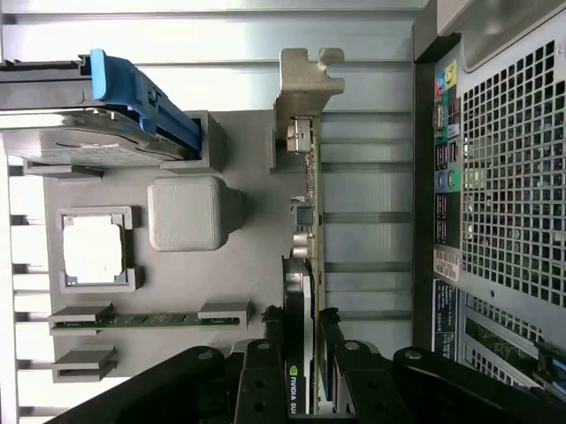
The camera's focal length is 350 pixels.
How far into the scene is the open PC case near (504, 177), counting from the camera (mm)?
Along the camera's viewing axis, the open PC case near (504, 177) is 176mm out.
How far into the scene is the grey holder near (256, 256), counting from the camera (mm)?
Along the camera's viewing axis, the grey holder near (256, 256) is 274mm out.
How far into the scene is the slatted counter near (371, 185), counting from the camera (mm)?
Along the camera's viewing axis, the slatted counter near (371, 185) is 276mm out.
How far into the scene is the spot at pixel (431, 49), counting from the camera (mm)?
Along the camera's viewing axis, the spot at pixel (431, 49) is 234mm out.
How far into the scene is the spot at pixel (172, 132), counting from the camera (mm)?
Along the camera's viewing axis, the spot at pixel (172, 132) is 181mm out.
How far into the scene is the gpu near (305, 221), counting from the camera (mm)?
Along the camera's viewing axis, the gpu near (305, 221) is 158mm out.
